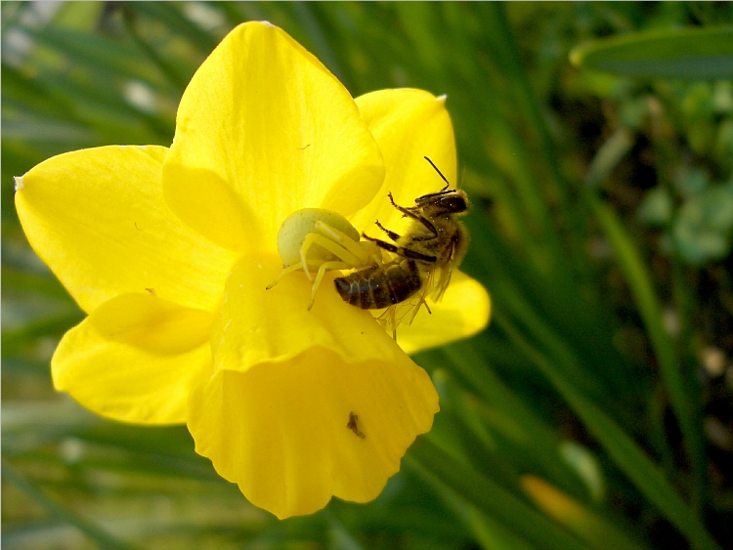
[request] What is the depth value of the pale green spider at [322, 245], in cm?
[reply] 8.7 cm
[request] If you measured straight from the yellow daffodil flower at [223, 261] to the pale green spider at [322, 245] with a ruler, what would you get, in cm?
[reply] 1.4 cm
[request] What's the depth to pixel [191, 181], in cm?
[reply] 9.1 cm
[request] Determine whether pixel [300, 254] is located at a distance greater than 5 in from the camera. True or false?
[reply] False
